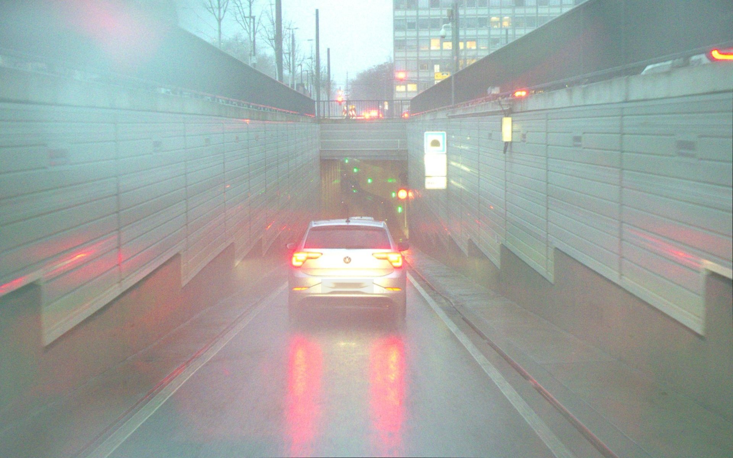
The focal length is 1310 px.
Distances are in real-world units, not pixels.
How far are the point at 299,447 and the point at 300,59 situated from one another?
2080cm

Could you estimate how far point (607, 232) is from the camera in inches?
549

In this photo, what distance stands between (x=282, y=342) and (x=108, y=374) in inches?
257

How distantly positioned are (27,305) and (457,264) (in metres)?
28.8

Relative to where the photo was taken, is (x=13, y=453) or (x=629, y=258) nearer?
(x=13, y=453)

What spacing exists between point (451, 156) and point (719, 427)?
2848 centimetres

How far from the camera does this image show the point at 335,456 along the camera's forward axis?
57.6ft

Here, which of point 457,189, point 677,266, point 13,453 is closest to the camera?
point 13,453

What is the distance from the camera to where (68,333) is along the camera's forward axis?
32.9ft

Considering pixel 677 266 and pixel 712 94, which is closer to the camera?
pixel 712 94

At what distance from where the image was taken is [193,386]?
10.8 meters

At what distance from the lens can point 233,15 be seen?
37142mm

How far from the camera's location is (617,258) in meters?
13.4

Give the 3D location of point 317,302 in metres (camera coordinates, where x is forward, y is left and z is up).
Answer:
(17.74, 0.63, -1.05)

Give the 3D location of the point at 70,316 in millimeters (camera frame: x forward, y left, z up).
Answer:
(10074, 2261, -708)

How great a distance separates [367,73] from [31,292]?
28.5 metres

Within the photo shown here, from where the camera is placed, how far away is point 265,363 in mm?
17591

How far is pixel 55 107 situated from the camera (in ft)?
32.0

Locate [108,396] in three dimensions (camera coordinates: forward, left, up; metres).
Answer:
(10.06, 1.97, -1.32)

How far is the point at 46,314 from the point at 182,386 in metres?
2.00

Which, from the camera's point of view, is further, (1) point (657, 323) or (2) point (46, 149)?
(1) point (657, 323)

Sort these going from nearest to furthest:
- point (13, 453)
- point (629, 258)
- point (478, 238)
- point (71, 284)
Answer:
point (13, 453), point (71, 284), point (629, 258), point (478, 238)

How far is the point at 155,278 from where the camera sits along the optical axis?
14.2 m
